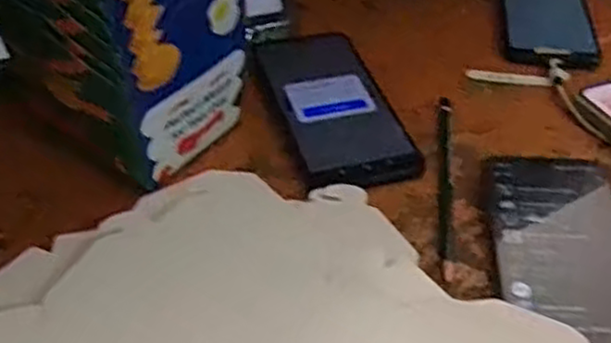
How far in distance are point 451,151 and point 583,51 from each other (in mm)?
171

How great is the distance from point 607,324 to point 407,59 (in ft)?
0.90

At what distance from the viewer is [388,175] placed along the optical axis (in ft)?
1.46

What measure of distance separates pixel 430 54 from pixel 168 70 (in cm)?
23.9

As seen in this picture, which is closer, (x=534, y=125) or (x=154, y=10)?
(x=154, y=10)

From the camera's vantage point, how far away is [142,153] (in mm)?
425

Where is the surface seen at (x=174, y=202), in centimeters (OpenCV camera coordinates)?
(-7.3, 1.8, 40.9)

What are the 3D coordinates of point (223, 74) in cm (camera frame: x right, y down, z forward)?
(-5.0, -6.0, 45.3)

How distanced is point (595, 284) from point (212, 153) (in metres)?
0.25

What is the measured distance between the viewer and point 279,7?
22.69 inches

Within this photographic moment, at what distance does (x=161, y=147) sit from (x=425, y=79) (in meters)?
0.21

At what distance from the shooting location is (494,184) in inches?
17.06

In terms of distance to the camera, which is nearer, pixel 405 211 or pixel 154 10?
pixel 154 10

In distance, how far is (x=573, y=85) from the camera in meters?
0.52

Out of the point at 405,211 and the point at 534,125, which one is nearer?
the point at 405,211

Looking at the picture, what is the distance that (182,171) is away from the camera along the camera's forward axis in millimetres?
454

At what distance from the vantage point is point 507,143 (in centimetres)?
47.1

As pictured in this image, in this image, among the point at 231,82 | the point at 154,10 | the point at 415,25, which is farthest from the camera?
the point at 415,25

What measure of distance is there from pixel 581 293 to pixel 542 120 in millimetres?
160

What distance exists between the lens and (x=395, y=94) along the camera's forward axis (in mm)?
516

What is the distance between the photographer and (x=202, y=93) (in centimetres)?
44.1

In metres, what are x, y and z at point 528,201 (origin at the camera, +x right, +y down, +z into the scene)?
(0.132, 0.018, 0.418)

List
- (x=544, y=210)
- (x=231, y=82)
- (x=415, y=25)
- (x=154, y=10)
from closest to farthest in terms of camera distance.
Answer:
(x=154, y=10) < (x=544, y=210) < (x=231, y=82) < (x=415, y=25)
